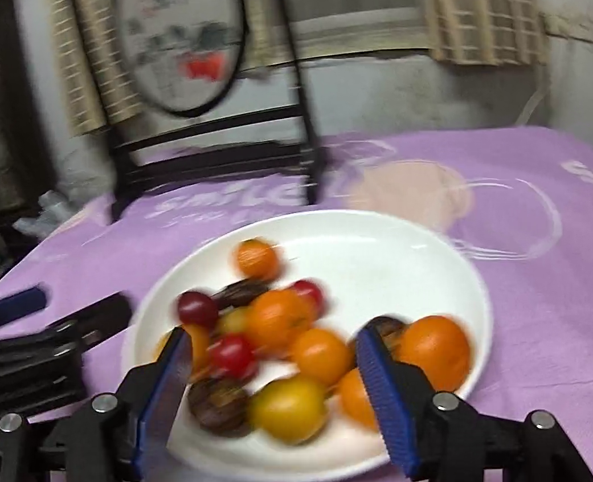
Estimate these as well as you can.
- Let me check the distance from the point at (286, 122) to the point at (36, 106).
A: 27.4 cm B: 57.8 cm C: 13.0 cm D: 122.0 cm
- D
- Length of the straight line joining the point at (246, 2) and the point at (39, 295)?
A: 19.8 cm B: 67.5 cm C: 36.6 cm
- C
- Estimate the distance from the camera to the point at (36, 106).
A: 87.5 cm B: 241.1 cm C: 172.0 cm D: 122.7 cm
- D
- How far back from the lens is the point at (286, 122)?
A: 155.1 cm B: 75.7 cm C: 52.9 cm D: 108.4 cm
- D
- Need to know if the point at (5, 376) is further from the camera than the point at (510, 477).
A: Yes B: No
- A
